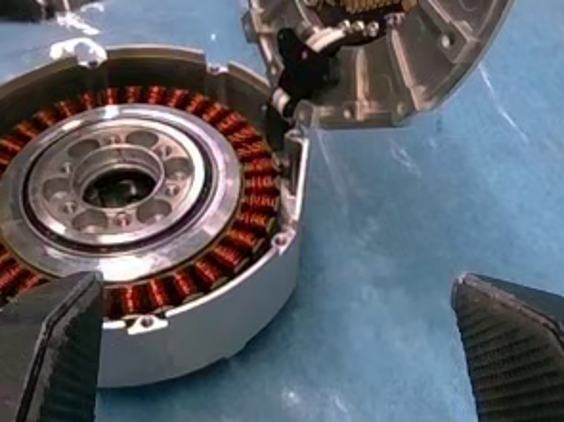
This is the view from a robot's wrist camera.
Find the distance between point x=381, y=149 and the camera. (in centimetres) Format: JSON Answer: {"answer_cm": 22.9}
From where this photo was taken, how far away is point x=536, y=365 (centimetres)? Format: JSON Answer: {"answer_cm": 8.6}
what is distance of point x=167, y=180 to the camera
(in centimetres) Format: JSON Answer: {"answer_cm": 18.1}
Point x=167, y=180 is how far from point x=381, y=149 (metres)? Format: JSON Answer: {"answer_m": 0.075}
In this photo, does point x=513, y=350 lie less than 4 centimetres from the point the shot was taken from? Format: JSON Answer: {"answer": false}
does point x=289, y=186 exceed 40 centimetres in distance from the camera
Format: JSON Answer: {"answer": false}
